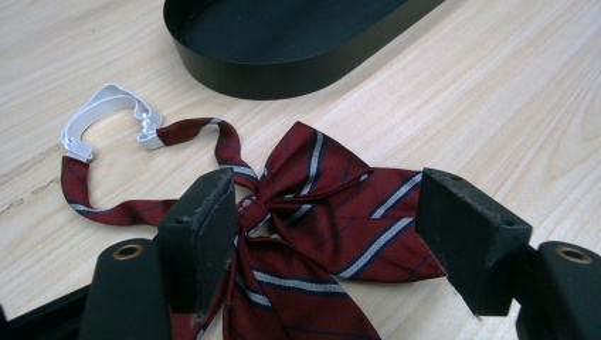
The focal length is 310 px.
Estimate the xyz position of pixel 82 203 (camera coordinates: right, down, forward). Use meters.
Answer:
(-0.118, 0.018, 0.166)

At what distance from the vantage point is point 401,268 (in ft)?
0.460

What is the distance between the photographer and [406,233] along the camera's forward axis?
0.148m

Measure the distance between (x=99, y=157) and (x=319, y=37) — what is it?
0.578 feet

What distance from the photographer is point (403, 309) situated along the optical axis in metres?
0.138

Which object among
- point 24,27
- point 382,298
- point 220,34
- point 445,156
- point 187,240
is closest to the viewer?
point 187,240

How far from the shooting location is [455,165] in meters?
0.175

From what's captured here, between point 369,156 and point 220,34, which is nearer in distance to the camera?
point 369,156

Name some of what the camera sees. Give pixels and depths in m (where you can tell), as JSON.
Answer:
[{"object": "maroon bow tie", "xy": [319, 213]}, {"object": "white clasp", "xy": [98, 108], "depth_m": 0.202}]

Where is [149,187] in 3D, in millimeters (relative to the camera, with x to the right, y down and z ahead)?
(-87, 10, 176)

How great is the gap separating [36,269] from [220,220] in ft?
0.454

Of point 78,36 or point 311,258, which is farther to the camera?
point 78,36

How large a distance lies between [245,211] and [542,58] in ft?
0.765

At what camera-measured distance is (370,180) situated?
16.5 centimetres

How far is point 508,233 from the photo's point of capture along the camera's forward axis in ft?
0.220

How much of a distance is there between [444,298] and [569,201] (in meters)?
0.090

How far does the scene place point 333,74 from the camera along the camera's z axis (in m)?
0.207

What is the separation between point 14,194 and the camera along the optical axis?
0.588ft
